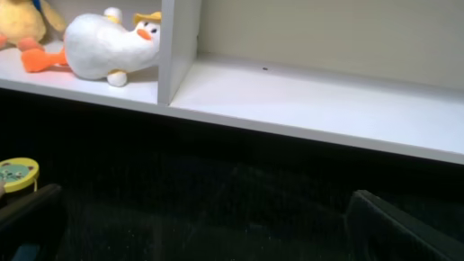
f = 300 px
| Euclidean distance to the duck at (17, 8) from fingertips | 42.8 centimetres |
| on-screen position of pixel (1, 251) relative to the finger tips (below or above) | below |
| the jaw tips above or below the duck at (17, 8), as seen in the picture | below |
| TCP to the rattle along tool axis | 15.6 centimetres |
